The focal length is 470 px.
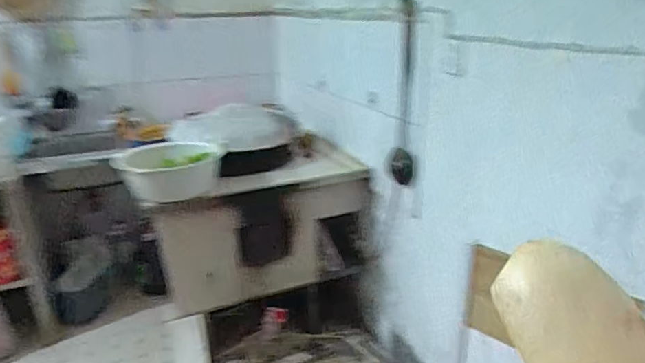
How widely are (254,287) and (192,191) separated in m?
0.559

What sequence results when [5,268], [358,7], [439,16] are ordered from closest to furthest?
[439,16] → [358,7] → [5,268]

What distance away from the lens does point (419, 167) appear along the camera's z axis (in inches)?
60.53

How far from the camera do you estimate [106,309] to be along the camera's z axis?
246.8 centimetres

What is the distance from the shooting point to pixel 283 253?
1.804 metres

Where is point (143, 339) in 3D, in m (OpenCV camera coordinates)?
(-0.849, 0.749, 2.230)

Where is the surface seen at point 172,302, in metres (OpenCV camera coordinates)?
(-0.716, 0.580, 2.245)

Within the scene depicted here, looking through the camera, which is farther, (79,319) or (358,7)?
(79,319)

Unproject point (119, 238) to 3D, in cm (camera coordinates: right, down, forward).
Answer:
(-99.0, 27.8, 231.6)

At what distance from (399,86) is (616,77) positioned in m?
0.893

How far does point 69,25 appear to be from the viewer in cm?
206.3

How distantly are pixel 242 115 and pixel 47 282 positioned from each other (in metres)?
1.130

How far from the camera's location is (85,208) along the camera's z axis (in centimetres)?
228.8

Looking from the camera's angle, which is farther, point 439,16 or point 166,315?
point 166,315

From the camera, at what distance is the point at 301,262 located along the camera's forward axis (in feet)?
5.944

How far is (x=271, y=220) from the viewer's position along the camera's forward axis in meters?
1.741

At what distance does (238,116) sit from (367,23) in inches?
23.22

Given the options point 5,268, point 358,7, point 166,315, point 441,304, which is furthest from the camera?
point 166,315

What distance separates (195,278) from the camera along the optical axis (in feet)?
7.052

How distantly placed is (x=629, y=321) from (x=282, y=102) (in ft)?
7.960

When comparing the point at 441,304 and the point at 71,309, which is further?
the point at 71,309

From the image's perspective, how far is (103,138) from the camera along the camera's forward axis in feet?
7.317

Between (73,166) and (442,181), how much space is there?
166.5 centimetres
